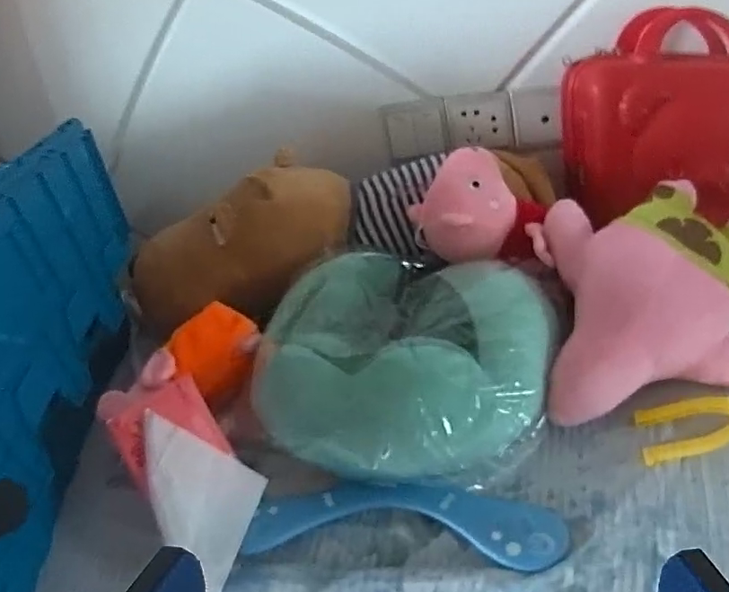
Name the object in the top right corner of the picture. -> a red case with a handle
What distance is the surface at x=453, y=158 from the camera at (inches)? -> approx. 20.9 inches
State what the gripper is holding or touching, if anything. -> nothing
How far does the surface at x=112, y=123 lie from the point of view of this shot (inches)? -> approx. 29.0 inches
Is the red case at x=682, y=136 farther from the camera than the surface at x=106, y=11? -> no
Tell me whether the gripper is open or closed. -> The gripper is open.
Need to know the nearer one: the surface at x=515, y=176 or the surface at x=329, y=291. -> the surface at x=329, y=291
